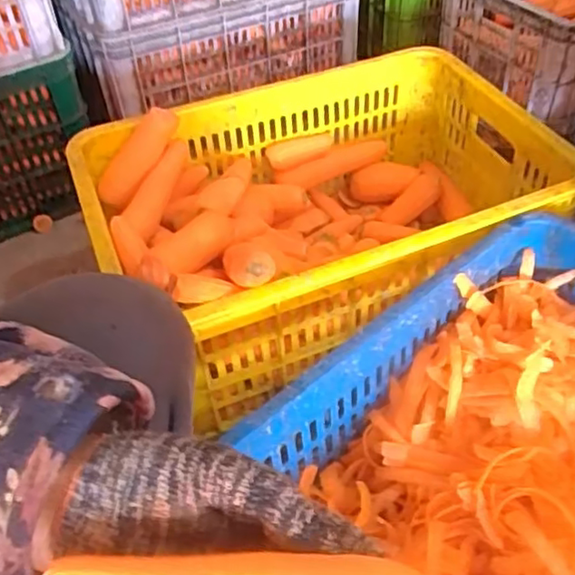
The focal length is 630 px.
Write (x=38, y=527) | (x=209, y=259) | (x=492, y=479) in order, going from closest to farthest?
(x=38, y=527), (x=492, y=479), (x=209, y=259)

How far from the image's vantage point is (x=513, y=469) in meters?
0.495

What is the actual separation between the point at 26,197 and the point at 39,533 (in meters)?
0.861

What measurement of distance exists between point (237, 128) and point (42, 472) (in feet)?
1.996

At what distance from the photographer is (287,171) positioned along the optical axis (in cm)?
84.7

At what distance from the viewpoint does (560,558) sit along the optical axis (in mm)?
442

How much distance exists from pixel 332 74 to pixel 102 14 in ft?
1.256

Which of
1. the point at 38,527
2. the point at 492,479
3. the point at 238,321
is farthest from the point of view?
the point at 238,321

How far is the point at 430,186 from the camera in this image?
34.47 inches

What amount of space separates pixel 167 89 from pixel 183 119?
31.7 cm

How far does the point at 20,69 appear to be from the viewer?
2.953 feet

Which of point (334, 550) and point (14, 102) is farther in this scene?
point (14, 102)

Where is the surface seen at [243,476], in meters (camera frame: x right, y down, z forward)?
(-0.017, 0.073, 0.247)

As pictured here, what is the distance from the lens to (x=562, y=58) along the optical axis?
0.973 meters

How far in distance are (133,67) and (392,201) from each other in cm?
46.2

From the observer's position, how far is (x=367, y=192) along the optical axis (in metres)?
0.908

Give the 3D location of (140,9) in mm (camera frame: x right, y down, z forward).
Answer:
(-228, -431, 983)

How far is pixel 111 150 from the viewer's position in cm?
76.9

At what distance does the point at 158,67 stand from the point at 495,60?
1.901 feet

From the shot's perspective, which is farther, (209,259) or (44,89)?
(44,89)

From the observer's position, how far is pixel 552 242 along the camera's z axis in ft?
1.977

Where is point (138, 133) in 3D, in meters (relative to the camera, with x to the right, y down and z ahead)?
(-0.179, -0.185, 0.764)

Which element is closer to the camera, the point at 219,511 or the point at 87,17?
the point at 219,511
